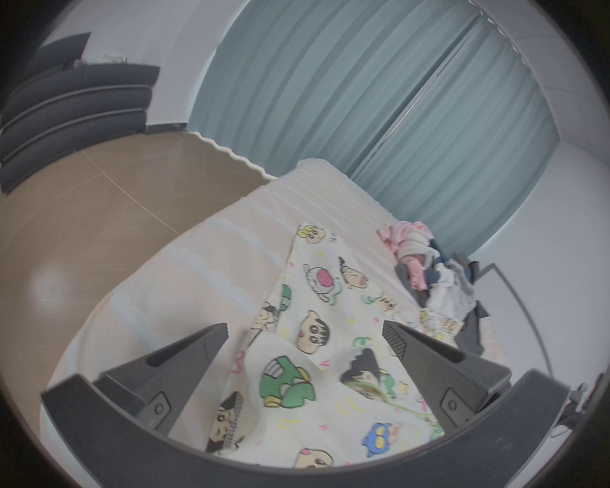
[request] Which of point <155, 213> and point <296, 295> is the camera farther from?
[reply] That's point <155, 213>.
[request] From the camera, how far is point <163, 180>?
[reply] The camera is 70.3 centimeters from point <163, 180>.
[request] Quick one: depth of point <354, 185>?
[reply] 97.4 centimeters, roughly.
[request] how far point <353, 100> from point <234, 343>
[reply] 146.8 centimeters or so.
[request] distance camera point <234, 343>
[reply] It's 11.7 centimeters away.
[request] Identify whichever of point <353, 100> and point <428, 276> lies farther from the camera.
[reply] It would be point <353, 100>.
[request] what is distance between point <155, 213> and point <163, 180>
[reply] approx 28.0 centimeters
